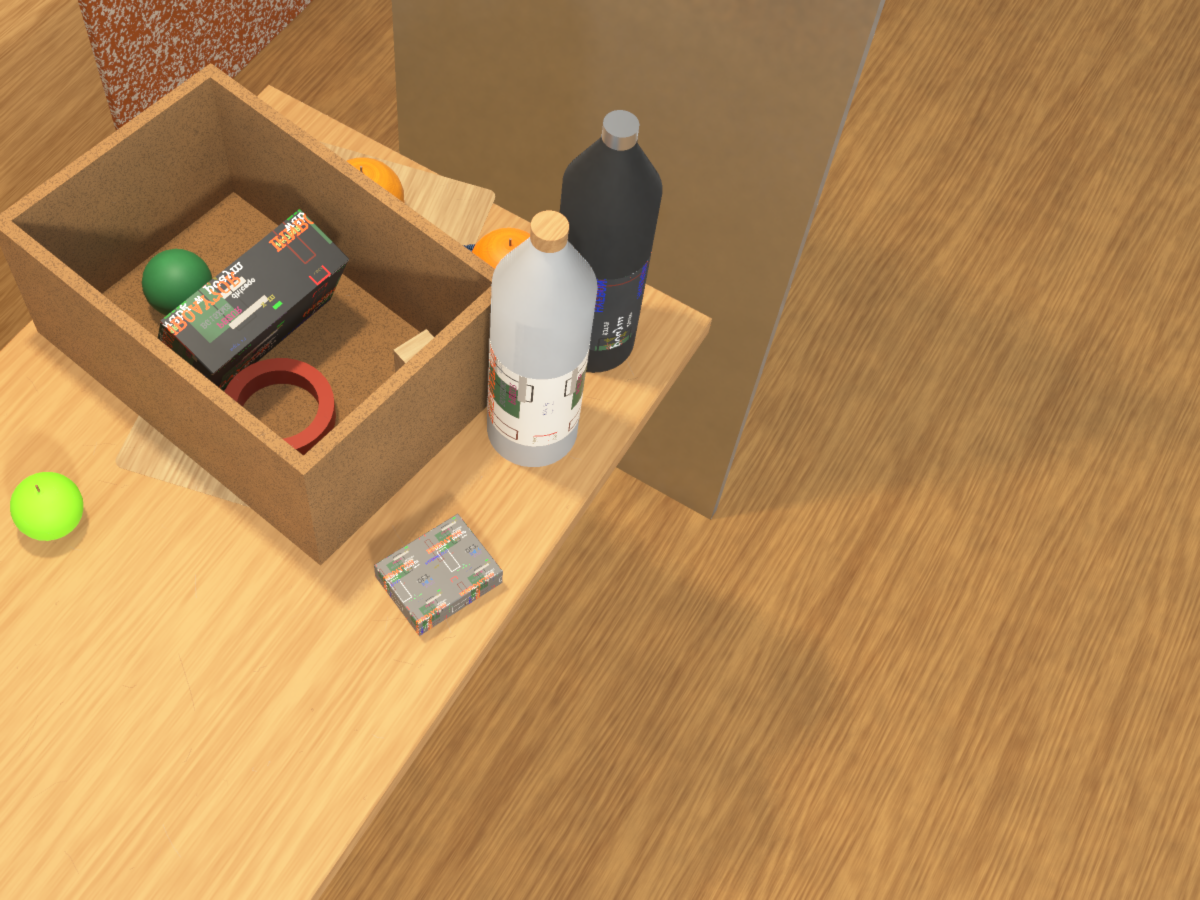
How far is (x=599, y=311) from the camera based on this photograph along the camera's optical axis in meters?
1.367

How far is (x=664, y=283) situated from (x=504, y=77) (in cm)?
34.2

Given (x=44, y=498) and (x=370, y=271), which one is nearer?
(x=44, y=498)

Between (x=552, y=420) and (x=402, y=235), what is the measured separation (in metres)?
0.220

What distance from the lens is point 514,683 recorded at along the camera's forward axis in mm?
2182

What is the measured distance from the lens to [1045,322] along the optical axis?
2.602m

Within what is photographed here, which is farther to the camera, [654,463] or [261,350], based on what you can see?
[654,463]

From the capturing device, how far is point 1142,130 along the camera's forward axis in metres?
2.856

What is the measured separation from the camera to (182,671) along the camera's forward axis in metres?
1.268

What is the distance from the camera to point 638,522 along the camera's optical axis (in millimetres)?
2334

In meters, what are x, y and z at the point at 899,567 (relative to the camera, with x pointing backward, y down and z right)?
(-2.334, 0.187, 0.477)

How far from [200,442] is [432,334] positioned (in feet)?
0.842

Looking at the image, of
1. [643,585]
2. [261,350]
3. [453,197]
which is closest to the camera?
[261,350]

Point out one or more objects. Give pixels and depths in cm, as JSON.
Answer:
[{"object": "box", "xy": [255, 301], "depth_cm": 133.6}]

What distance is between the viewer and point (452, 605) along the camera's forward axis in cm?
129.7

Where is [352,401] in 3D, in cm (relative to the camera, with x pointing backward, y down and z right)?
(-141.4, -4.7, -23.9)

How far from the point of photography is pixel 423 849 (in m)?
2.049

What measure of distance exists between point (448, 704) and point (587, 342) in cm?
34.0
